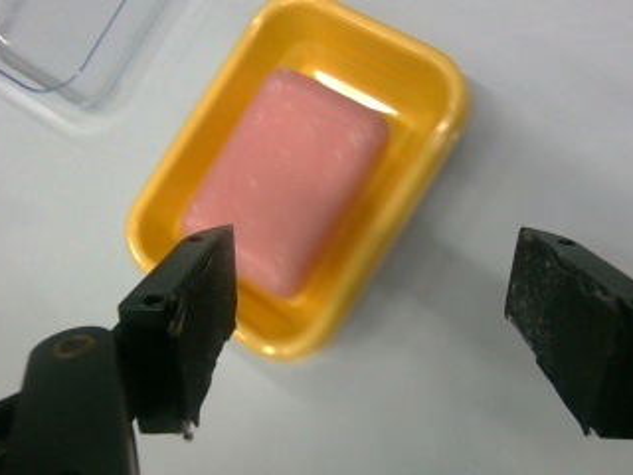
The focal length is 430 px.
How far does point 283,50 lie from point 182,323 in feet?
0.482

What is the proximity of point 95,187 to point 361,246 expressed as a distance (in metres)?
0.146

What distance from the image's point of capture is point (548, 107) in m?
0.179

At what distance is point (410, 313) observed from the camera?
0.180m

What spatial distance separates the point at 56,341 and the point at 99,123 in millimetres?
185

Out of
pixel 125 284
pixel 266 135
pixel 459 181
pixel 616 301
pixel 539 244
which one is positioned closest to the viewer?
pixel 616 301

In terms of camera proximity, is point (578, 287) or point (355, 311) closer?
point (578, 287)

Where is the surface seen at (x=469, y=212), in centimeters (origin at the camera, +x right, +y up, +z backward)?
(6.5, 1.0, -18.0)

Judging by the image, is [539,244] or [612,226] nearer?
[539,244]

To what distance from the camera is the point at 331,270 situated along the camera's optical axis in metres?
0.158

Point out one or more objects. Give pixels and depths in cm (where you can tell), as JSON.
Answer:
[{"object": "yellow dish", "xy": [402, 187], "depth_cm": 15.1}, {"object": "pink soap bar", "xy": [287, 177], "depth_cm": 15.4}, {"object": "clear plastic lid", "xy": [38, 38]}]

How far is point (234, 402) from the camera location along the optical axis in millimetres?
190

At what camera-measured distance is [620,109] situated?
6.81 inches

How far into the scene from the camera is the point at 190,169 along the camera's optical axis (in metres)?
0.177

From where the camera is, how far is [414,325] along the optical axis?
7.04 inches

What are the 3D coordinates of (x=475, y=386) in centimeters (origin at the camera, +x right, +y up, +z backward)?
(6.4, -6.0, -17.1)

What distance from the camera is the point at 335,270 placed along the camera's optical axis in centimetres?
15.7

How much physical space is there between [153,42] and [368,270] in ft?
0.547
